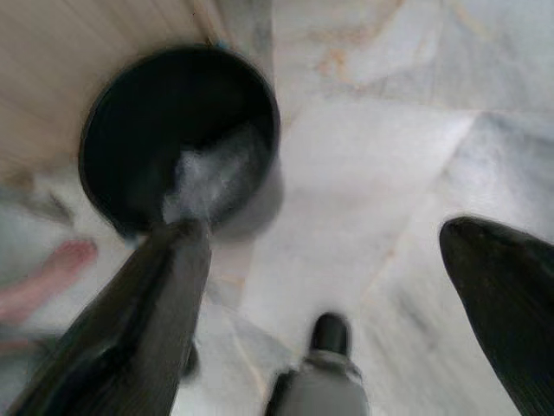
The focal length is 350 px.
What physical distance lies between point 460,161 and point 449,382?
1.279ft

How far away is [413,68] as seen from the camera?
2.322ft

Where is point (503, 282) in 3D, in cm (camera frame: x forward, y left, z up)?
(7.2, -4.7, -1.6)

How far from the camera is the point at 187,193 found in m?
0.680

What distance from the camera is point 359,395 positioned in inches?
10.71

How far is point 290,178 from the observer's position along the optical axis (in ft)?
2.317

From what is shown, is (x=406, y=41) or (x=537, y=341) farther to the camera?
(x=406, y=41)

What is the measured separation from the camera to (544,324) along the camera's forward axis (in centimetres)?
6.2

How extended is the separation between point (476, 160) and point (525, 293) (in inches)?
26.70

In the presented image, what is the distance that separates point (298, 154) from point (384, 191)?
18.5cm

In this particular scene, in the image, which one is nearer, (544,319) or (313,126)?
(544,319)

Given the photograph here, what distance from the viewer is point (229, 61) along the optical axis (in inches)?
18.99

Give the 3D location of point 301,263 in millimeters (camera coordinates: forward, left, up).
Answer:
(669, -49, -107)

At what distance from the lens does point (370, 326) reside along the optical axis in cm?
62.4

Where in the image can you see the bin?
(172, 130)

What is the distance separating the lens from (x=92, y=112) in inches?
19.18

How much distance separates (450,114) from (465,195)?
162 millimetres

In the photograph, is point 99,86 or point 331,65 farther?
point 331,65
